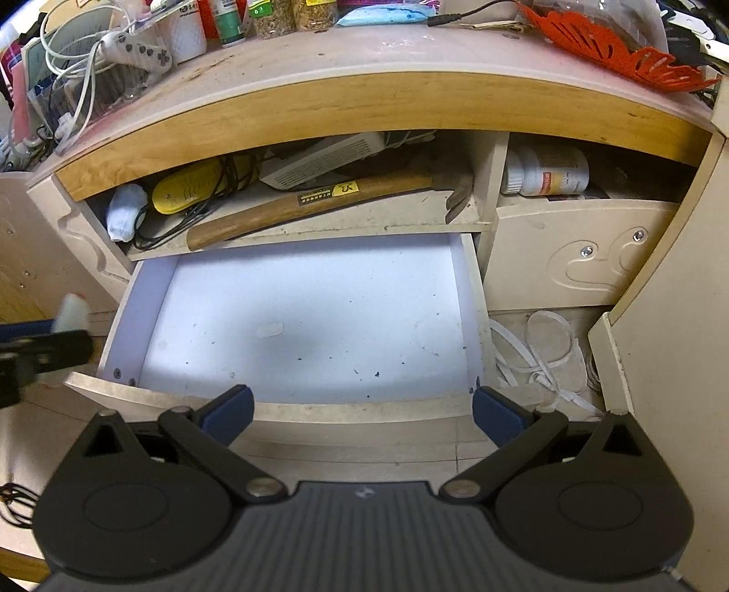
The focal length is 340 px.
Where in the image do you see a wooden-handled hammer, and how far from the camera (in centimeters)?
(309, 199), 33.1 centimeters

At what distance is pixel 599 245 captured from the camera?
11.51 inches

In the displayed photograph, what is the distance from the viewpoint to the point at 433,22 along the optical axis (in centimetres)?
26.5

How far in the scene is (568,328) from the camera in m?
0.434

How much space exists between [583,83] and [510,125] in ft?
0.241

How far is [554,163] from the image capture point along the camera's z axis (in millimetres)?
292

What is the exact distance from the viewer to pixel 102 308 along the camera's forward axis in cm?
46.6

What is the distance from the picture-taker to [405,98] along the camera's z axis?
20.2cm

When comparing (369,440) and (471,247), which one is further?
(471,247)

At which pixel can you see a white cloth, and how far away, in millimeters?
[124, 213], 324 millimeters

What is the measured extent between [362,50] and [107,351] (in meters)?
0.402

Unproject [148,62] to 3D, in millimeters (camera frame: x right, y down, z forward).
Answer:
(-259, -296, 265)

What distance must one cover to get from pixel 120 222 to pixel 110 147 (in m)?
0.134

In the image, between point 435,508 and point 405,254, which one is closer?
point 435,508

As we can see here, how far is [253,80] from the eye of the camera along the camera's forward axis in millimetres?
196

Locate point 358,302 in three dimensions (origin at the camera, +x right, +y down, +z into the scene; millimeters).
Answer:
(-4, -5, 387)

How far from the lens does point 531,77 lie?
0.574 feet

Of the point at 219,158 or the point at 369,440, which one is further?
the point at 219,158

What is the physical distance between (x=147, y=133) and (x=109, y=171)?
71 mm

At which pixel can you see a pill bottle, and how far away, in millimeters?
(547,172), 295 millimeters

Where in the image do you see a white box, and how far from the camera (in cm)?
(323, 160), 33.5 cm
